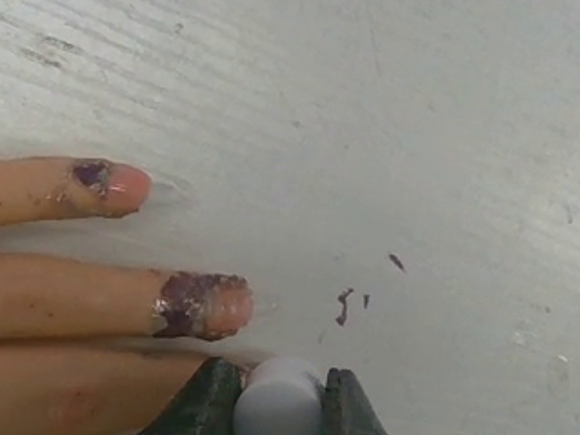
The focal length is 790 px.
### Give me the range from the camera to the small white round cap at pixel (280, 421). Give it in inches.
4.9 in

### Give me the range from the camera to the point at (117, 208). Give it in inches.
5.9 in

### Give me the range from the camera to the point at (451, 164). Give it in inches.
7.3 in

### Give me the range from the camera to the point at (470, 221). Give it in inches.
7.4 in

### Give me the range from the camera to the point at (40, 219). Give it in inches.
5.7 in

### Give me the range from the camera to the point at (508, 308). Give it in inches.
7.5 in

